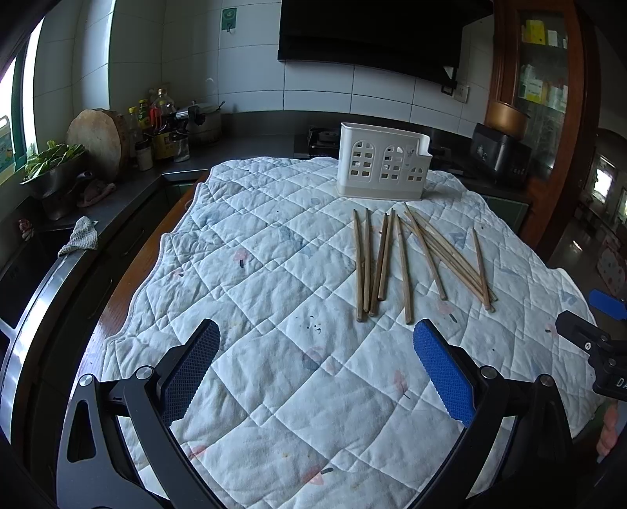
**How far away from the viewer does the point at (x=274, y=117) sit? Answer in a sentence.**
The image puts the point at (x=274, y=117) at a depth of 101.7cm.

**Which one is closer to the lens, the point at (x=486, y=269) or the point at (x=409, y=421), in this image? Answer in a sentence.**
Comparing the point at (x=486, y=269) with the point at (x=409, y=421), the nearer to the camera is the point at (x=409, y=421).

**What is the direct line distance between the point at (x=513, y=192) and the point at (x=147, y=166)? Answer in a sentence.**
The distance from the point at (x=513, y=192) to the point at (x=147, y=166) is 148.9cm.

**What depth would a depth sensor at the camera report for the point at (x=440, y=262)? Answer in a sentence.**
Judging by eye, the point at (x=440, y=262) is 33.4cm from the camera.

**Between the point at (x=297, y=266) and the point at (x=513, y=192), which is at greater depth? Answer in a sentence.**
Of the point at (x=297, y=266) and the point at (x=513, y=192), the one sitting further away is the point at (x=513, y=192).

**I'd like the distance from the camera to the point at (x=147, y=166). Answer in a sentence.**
The point at (x=147, y=166) is at a depth of 68.0cm.

